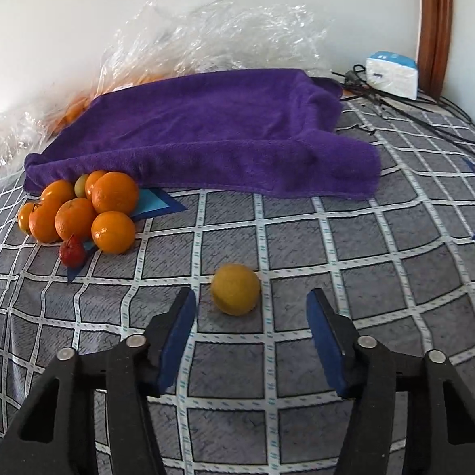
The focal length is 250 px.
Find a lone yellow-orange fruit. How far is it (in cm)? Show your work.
Location: (236, 288)
Edge pixels: (234, 316), (236, 263)
Size in pixels = sqrt((236 - 234)**2 + (316 - 263)**2) = 53 px
Physical size ~ 2.8 cm
Distance from the camera = focal length * physical size / size in pixels = 250 * 2.8 / 53 = 13.2 cm
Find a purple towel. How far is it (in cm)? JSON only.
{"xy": [214, 129], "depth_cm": 24.8}
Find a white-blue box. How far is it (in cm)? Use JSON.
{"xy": [394, 72], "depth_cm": 28.5}
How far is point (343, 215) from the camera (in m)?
0.164
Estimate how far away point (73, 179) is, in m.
0.207
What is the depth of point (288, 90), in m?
0.284
